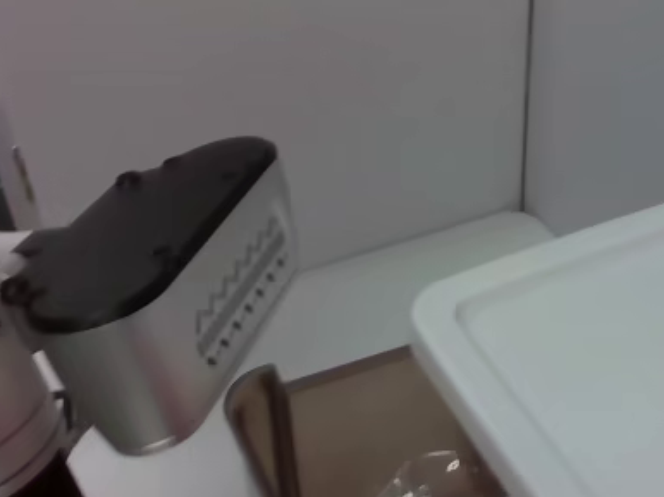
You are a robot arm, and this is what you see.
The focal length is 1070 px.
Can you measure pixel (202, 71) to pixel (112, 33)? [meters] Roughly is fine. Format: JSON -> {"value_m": 0.07}
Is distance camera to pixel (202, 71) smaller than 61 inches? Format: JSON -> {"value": true}
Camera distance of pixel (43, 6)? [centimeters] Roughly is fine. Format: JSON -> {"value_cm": 71}
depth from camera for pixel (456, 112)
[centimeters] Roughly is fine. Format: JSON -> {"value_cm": 91}
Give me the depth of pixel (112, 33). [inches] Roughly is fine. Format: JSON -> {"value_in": 29}
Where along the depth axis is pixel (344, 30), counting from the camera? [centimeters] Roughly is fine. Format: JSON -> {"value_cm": 82}
